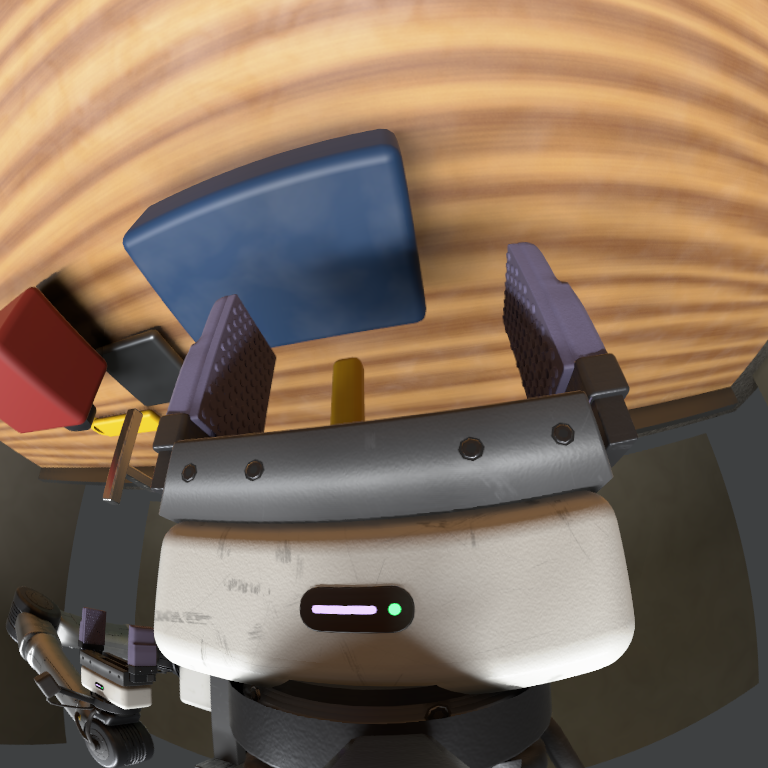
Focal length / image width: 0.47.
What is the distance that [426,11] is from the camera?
0.416 feet

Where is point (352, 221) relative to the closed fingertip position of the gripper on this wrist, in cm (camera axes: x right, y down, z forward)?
(-1.4, -5.8, 5.0)

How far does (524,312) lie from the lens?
3.97 inches

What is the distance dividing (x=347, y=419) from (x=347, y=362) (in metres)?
0.030

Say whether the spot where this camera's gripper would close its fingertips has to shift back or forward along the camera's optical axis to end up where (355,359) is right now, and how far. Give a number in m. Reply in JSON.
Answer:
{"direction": "forward", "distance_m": 0.036}

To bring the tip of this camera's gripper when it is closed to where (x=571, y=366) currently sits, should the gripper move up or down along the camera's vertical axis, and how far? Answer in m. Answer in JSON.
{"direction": "down", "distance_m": 0.025}

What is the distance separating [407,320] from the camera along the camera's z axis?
0.243m

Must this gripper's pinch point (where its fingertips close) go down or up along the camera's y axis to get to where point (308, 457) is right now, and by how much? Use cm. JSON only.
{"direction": "down", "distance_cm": 4.3}

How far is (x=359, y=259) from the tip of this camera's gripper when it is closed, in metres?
0.084

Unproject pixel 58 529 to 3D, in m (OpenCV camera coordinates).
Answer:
(-3.209, 1.435, 2.283)

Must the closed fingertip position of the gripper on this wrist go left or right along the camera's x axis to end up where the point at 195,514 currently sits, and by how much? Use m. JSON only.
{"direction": "left", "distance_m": 0.037}

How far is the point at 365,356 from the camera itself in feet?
1.278

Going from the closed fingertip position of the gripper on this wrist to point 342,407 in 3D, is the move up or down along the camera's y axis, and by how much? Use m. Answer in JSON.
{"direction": "down", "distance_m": 0.039}

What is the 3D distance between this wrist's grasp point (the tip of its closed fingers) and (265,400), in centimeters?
5.6

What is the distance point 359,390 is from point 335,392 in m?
0.011

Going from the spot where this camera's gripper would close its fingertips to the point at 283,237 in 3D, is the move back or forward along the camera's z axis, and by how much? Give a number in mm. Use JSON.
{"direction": "forward", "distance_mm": 55}

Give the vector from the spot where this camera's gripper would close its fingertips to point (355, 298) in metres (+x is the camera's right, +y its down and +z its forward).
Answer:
(-0.015, -0.026, 0.096)

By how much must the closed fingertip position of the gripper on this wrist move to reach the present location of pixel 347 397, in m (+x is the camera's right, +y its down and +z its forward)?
(-0.013, 0.035, 0.024)

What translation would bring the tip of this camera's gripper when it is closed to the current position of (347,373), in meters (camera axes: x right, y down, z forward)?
(-0.013, 0.024, 0.031)

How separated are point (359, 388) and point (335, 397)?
0.011m
